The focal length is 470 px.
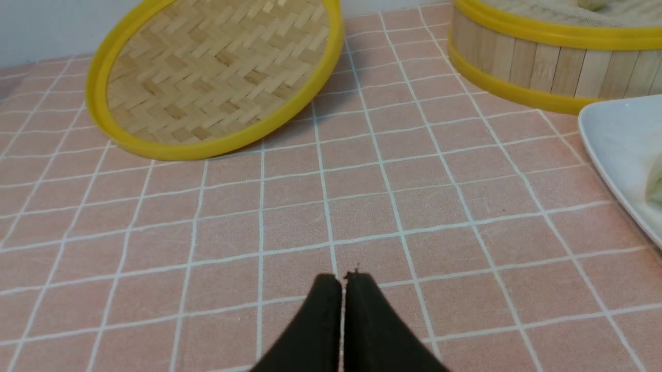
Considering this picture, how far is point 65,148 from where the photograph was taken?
43.1 centimetres

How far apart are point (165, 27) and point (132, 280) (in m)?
0.322

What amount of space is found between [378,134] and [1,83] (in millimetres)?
455

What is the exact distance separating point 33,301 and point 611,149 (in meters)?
0.409

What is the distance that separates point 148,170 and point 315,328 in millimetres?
347

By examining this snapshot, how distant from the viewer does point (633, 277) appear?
0.892ft

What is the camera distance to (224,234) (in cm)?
33.0

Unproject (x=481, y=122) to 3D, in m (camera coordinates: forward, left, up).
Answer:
(0.399, -0.127, 0.059)

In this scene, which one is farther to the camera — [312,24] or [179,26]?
[179,26]

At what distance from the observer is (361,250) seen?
30.7 cm

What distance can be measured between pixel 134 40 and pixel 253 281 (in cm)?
34.8

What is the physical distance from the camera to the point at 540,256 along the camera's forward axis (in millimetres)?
289

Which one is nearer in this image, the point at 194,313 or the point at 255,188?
the point at 194,313

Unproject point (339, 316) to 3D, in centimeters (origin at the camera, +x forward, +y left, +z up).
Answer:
(9.6, -0.1, -2.6)

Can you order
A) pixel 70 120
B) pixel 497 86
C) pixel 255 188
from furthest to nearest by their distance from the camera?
pixel 70 120
pixel 497 86
pixel 255 188

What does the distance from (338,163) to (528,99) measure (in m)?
0.176

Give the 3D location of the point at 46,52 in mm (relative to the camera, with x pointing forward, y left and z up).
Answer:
(585, 357, 174)

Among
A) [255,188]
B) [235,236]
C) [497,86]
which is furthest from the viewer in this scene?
[497,86]

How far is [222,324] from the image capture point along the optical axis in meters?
0.276

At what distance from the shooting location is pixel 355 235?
1.043 ft

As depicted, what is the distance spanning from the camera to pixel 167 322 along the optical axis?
281 millimetres

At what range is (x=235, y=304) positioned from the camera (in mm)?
286

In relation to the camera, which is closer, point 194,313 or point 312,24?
point 194,313
